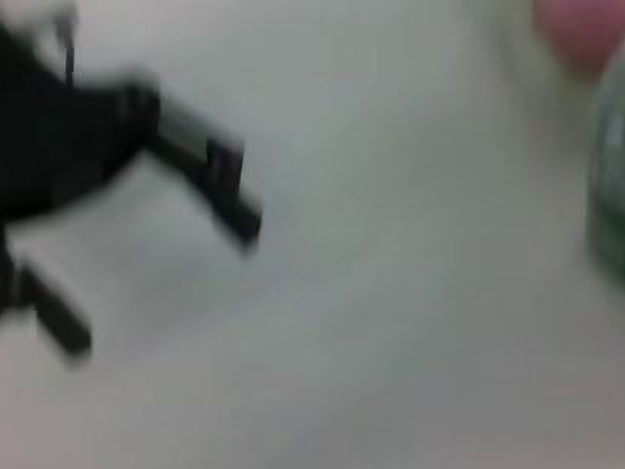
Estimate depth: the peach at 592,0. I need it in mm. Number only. 390
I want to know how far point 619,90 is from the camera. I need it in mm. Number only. 276
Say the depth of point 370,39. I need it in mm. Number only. 469
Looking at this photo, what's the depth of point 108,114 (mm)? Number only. 307
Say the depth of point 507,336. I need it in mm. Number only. 367
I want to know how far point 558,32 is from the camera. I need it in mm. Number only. 400
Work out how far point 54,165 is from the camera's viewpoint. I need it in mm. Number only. 296
